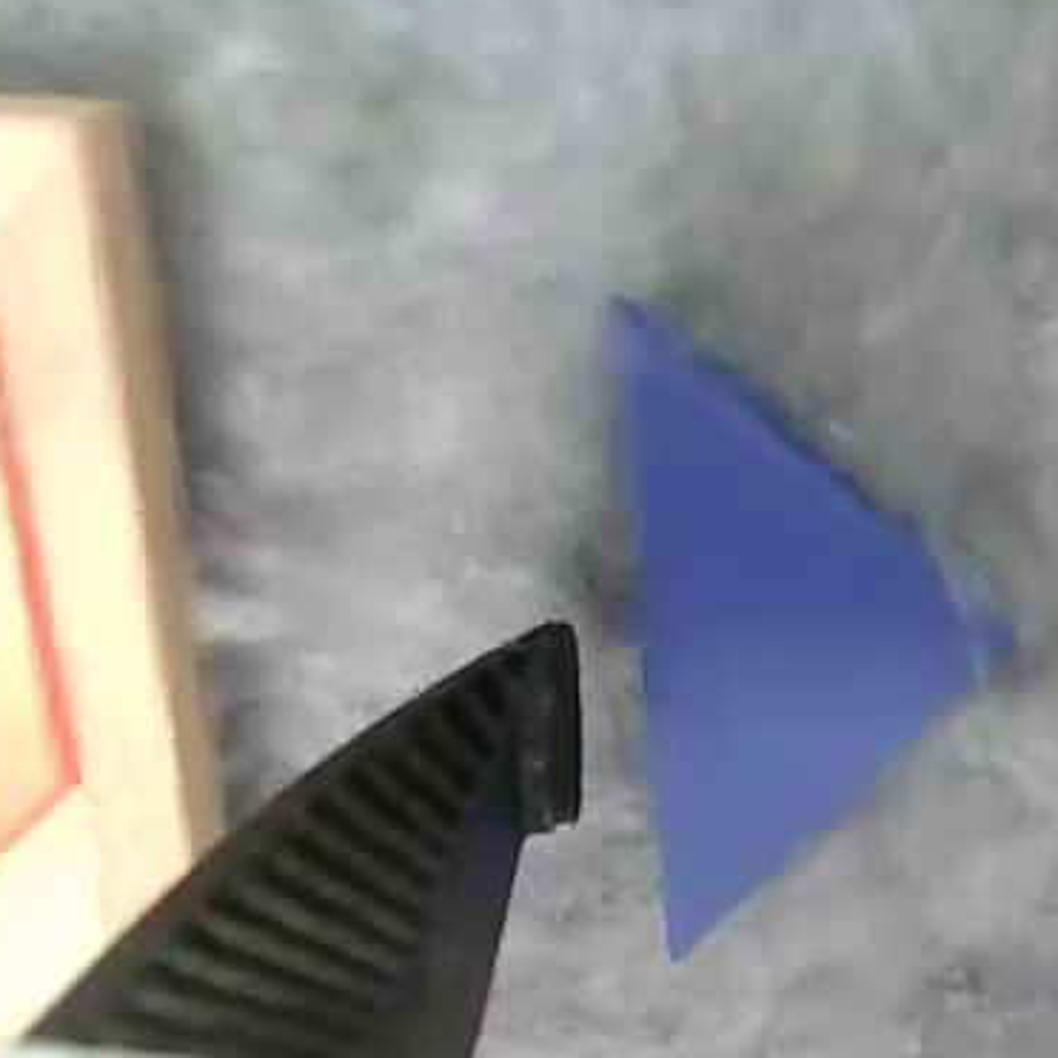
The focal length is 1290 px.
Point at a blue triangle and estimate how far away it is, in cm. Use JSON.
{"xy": [808, 643], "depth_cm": 11.5}
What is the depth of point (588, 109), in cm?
10.8
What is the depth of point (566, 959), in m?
0.147
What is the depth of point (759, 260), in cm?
11.3
